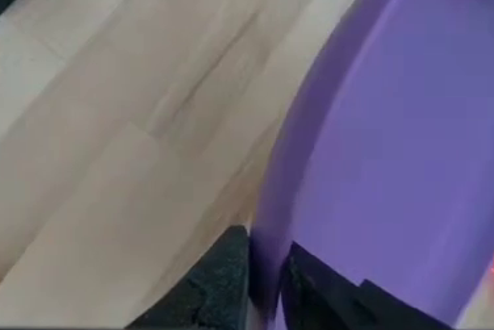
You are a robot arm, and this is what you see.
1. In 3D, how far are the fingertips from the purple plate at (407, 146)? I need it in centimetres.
6.8 centimetres
